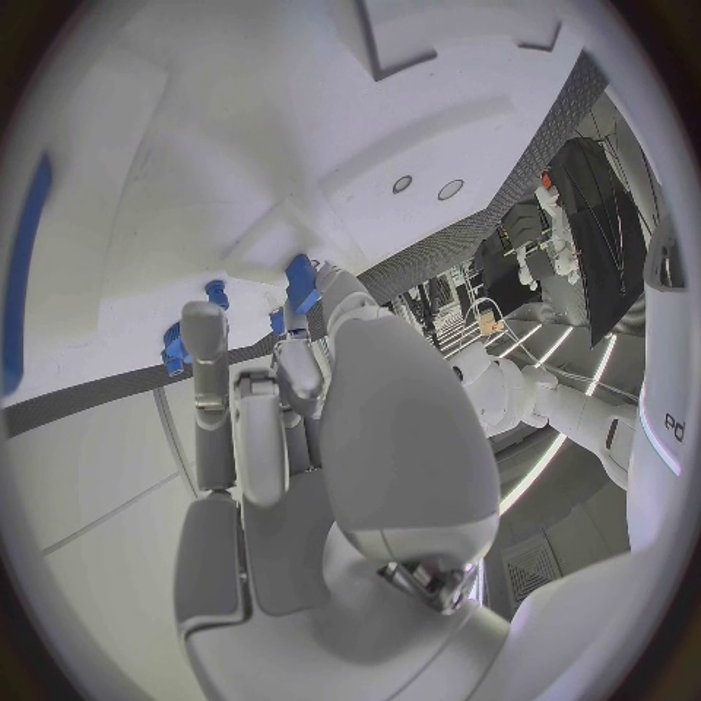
Point 418,237 — depth?
(1) 13.0cm
(2) 19.0cm
Answer:
2
How far is point 397,167 from me, looking through this camera?
(1) 4.1cm
(2) 8.2cm
Answer:
2
I want to know how far point 272,171 is from the camera.
(1) 12.4cm
(2) 6.7cm
Answer:
2
Any idea how far point 397,167 is from point 272,171?
(1) 6.2cm
(2) 3.9cm
Answer:
1
If you measured straight from point 333,171 to point 285,225 with a ruler, what would you get?
(1) 3.6cm
(2) 2.0cm
(3) 6.6cm
(4) 12.0cm
Answer:
1
Looking at this photo, what's the depth of point 333,171?
(1) 12.3cm
(2) 8.1cm
Answer:
2
Point 189,247 to point 418,237, how far?
(1) 5.4cm
(2) 13.1cm
(3) 8.4cm
(4) 20.4cm
Answer:
4
